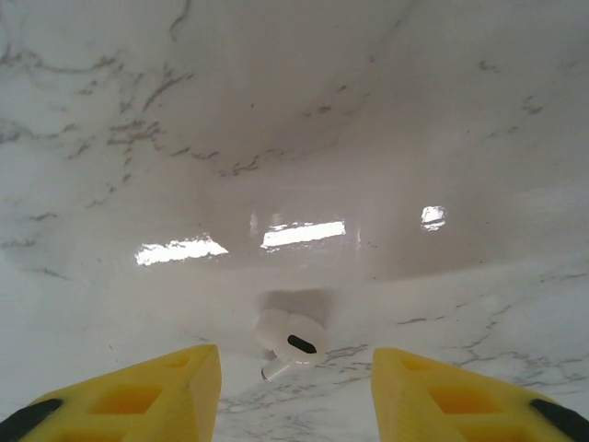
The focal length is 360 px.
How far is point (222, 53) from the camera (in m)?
0.077
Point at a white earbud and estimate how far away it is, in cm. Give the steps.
Position in the image: (297, 340)
Endpoints: (263, 346), (326, 337)
Size in pixels = sqrt((326 - 263)^2 + (346 - 337)^2) = 64 px
Physical size ≈ 1.9 cm
Distance = focal length * physical size / size in pixels = 360 * 1.9 / 64 = 10.7 cm
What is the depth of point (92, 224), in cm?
10.2
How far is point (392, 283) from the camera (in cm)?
10.6
